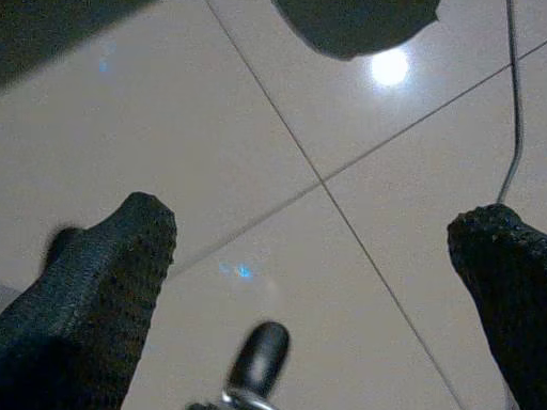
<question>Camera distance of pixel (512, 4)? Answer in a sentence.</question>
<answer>From the lens, pixel (512, 4) is about 65.7 centimetres away.</answer>
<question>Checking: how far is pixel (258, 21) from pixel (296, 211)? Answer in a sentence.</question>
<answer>The direct distance between pixel (258, 21) and pixel (296, 211) works out to 30.1 centimetres.</answer>
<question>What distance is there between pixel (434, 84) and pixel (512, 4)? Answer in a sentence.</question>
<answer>Pixel (512, 4) lies at a distance from pixel (434, 84) of about 18.7 centimetres.</answer>
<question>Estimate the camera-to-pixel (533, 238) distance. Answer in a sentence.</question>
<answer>Pixel (533, 238) is at a depth of 7.6 centimetres.</answer>
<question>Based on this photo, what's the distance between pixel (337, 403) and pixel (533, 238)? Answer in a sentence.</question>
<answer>distance from pixel (337, 403) to pixel (533, 238) is roughly 60.5 centimetres</answer>
